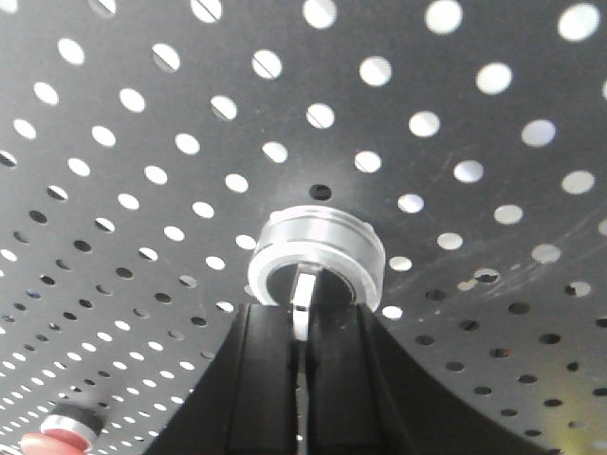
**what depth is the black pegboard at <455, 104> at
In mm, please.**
106 mm

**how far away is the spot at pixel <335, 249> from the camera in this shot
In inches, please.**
4.8 in

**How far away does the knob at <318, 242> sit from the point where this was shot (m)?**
0.123 m

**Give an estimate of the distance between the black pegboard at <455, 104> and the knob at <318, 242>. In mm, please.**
47 mm

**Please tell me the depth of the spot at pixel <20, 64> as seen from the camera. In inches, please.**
4.8 in

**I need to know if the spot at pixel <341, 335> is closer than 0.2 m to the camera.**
yes

